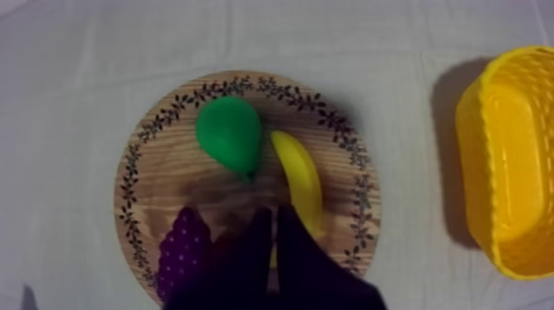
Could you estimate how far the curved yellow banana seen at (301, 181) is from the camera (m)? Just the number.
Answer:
0.301
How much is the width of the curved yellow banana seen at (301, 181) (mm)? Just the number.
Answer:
29
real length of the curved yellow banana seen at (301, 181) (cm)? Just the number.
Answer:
10.3
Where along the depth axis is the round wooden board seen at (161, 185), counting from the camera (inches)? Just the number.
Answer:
13.5
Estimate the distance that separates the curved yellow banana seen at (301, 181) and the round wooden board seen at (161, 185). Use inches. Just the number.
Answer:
6.4
